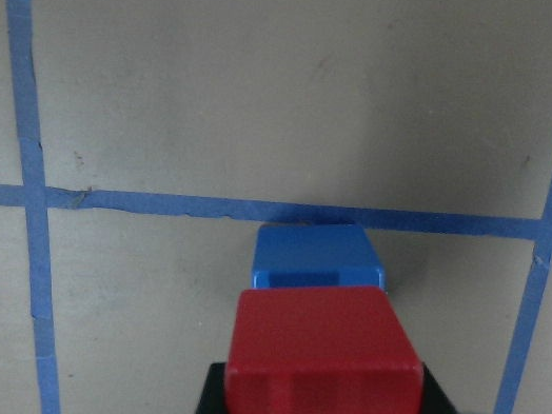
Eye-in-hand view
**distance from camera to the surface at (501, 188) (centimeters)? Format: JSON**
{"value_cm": 22.1}

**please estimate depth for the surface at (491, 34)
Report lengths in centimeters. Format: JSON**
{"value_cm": 20.2}

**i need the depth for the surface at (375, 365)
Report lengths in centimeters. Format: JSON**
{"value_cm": 12.2}

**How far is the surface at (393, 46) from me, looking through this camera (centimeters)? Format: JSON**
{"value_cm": 20.4}

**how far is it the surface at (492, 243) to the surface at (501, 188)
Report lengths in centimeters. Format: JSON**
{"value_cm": 2.7}

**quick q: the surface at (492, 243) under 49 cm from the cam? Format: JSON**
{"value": true}

